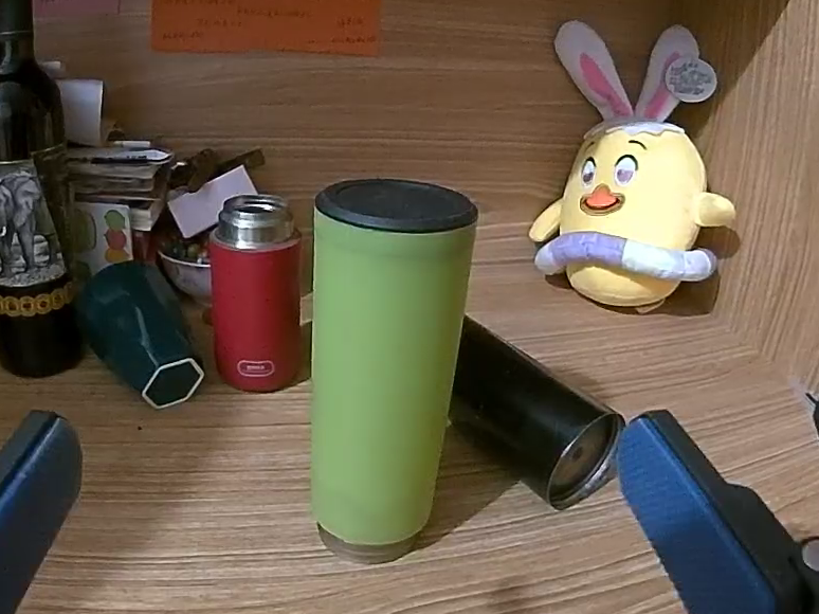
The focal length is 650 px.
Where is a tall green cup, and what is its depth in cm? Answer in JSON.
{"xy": [381, 375], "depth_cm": 25.5}
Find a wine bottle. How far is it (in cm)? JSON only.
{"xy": [24, 205], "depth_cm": 38.5}
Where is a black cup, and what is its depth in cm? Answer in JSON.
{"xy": [527, 422], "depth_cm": 33.8}
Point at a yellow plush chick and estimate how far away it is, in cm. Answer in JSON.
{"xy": [633, 227], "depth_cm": 53.1}
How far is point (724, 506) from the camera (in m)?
0.076
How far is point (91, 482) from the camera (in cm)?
33.4
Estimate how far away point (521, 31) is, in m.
0.608
